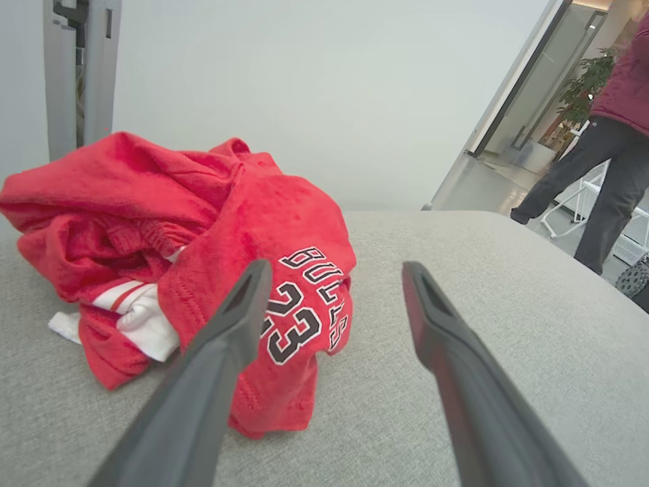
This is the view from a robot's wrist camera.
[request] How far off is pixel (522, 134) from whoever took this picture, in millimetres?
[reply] 3701 millimetres.
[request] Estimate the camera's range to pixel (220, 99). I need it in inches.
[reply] 23.1 inches.
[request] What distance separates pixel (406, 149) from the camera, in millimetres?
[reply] 903 millimetres.
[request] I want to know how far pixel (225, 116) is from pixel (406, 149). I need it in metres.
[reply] 0.491 metres.
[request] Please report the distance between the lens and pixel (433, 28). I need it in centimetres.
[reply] 71.8 centimetres.
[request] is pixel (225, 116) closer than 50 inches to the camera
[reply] Yes.
